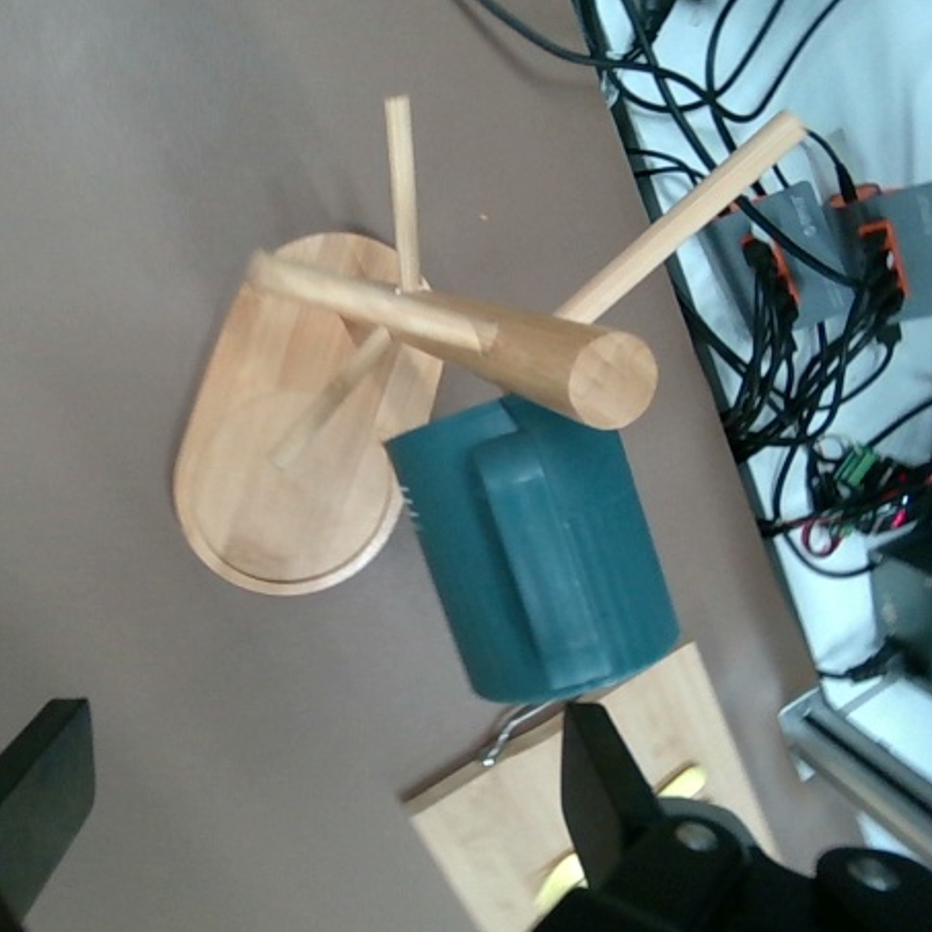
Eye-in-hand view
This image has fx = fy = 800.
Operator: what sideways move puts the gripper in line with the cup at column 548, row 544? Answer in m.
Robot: To be in line with the cup at column 548, row 544, the fingertips should slide 0.061 metres to the right.
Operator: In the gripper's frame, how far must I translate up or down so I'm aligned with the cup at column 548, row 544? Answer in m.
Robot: The gripper's vertical error to the cup at column 548, row 544, expressed in its own frame, is 0.027 metres up.
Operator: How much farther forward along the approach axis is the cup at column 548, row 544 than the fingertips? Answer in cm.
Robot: The approach depth from the fingertips to the cup at column 548, row 544 is about 7.3 centimetres.
